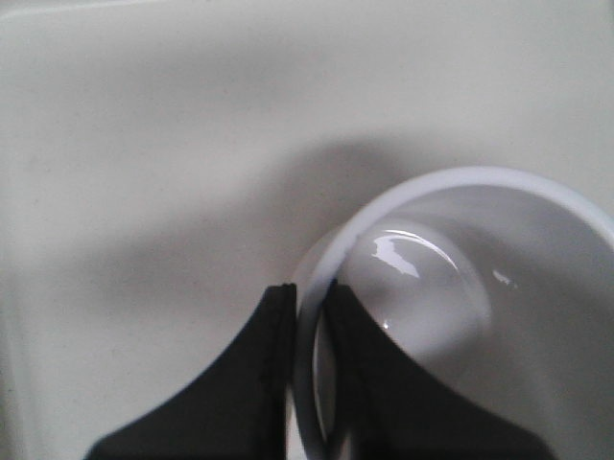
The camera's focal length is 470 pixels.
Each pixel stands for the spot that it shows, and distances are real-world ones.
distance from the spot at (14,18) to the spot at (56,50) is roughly 1.7 cm
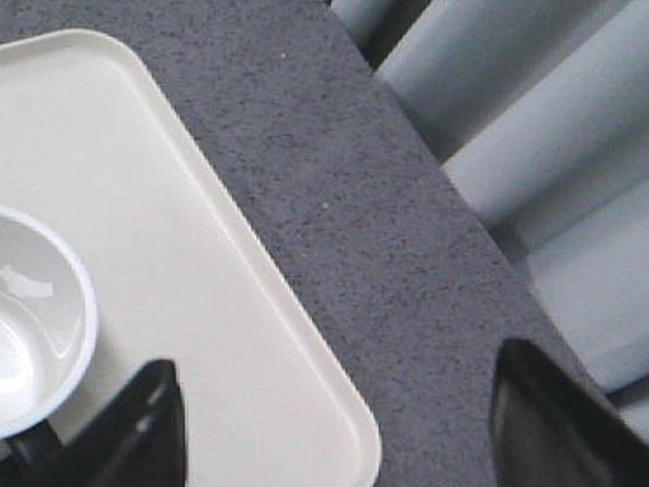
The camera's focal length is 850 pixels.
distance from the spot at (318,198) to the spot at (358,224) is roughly 3.0 cm
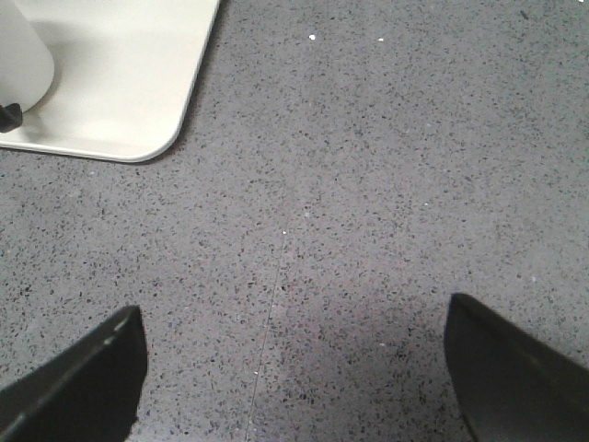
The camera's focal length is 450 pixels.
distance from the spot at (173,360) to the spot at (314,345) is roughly 8.8 cm
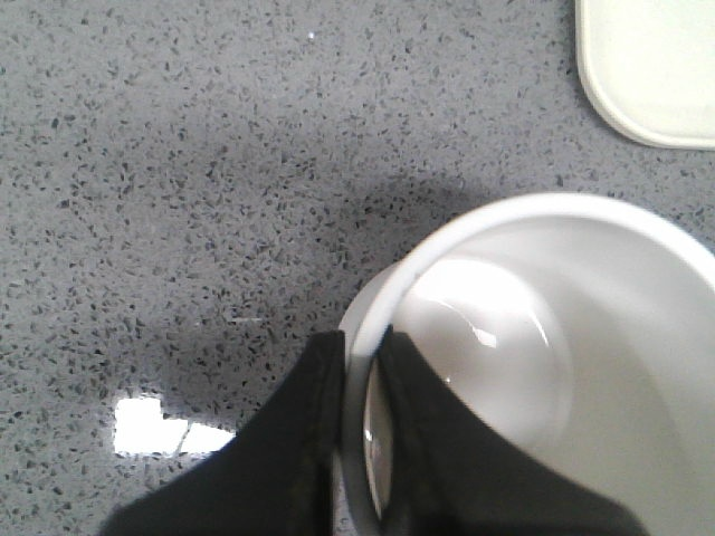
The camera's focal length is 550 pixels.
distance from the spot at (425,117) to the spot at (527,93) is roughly 4.1 cm
